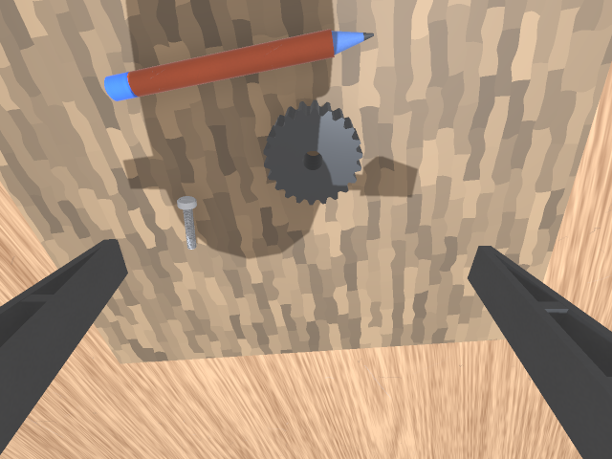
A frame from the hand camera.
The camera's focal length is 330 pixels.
Find the depth of the marker at (231, 63). I'd estimate 157 mm.
Is the spot at (19, 100) set back farther from the camera than the spot at (65, 228)? Return a boolean. False
Please tell me the depth of the spot at (227, 136) as seen from the camera. Maybe 188 mm.
Quick one: depth of the bolt at (188, 218)? It's about 207 mm away.
What's the depth of the spot at (183, 85) in this frame? I'd say 165 mm.
Which is closer to the camera if you compare the spot at (554, 163) and the gear at (313, 137)? The gear at (313, 137) sits closer.
Please give distance of the spot at (323, 193) from the marker at (231, 63). That's roughly 78 mm.
